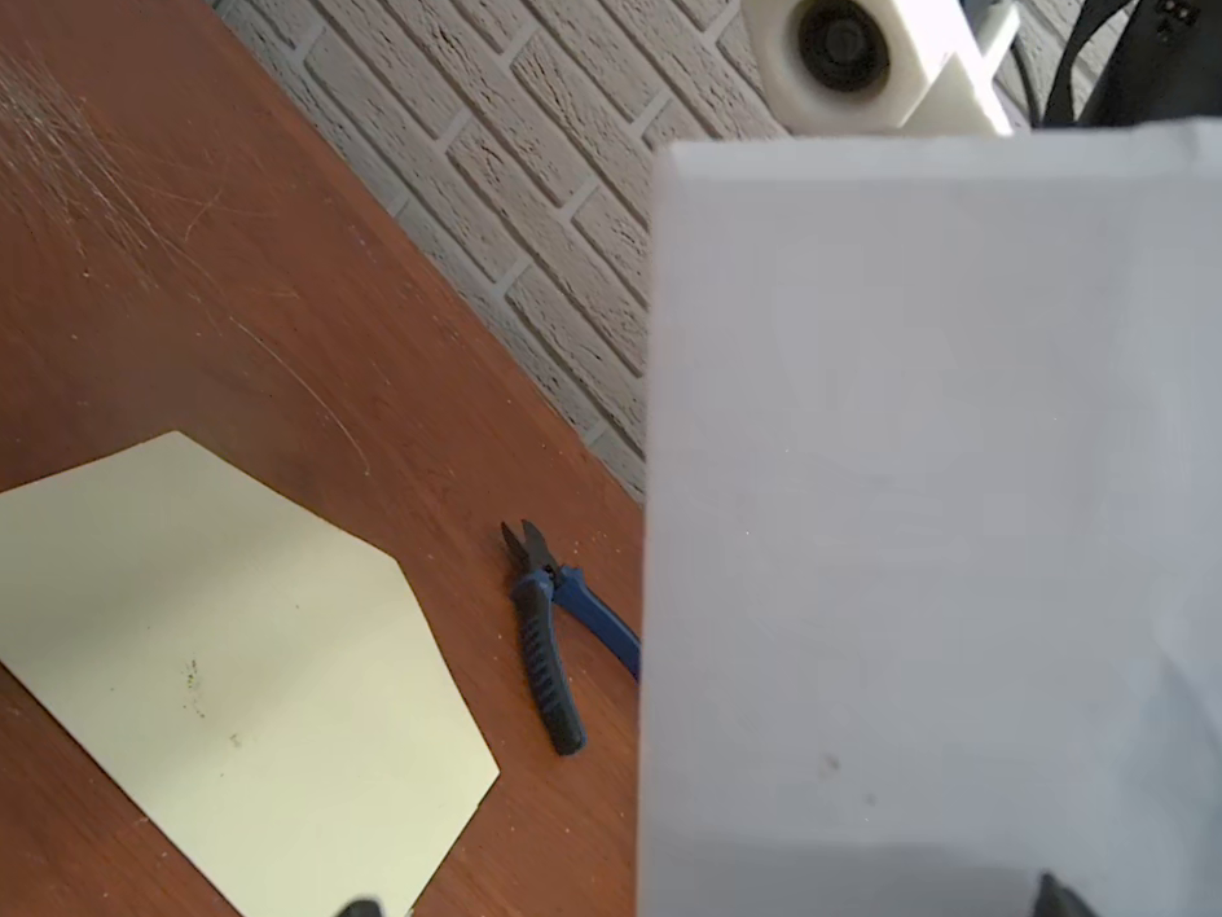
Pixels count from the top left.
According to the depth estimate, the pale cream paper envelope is 36.6 cm from the camera.
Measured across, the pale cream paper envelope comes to 22.2 cm.
